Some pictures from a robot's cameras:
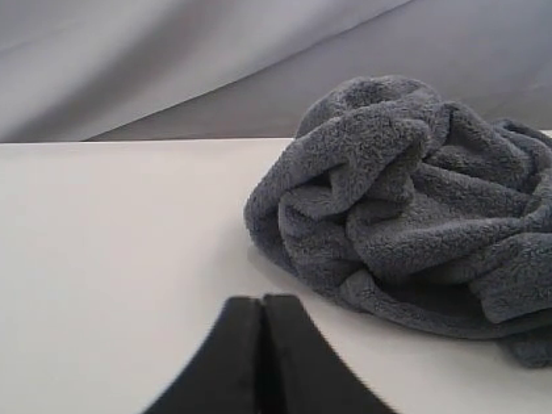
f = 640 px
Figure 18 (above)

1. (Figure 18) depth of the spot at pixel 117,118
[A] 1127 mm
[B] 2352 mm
[A]
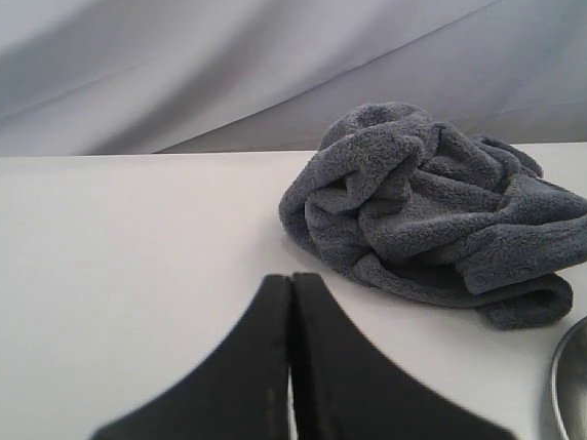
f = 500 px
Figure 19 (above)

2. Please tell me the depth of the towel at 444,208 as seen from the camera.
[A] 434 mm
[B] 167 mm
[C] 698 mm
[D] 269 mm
[A]
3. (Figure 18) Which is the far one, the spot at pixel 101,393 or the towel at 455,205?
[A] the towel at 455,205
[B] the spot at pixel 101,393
[A]
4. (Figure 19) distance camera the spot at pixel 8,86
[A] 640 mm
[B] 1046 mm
[B]
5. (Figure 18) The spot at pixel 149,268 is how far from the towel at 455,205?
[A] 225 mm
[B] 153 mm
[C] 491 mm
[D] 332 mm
[A]
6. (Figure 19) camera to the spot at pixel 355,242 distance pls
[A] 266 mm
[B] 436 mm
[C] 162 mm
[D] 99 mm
[B]
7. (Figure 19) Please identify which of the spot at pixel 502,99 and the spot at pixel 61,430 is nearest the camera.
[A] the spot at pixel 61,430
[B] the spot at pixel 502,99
[A]
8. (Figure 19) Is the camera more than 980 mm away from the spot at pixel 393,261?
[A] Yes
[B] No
[B]
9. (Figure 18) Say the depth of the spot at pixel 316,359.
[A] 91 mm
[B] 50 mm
[A]
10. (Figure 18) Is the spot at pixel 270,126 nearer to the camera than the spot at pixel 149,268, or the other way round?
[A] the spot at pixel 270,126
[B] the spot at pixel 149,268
[B]
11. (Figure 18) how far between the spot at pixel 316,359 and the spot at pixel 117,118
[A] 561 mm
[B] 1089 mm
[B]
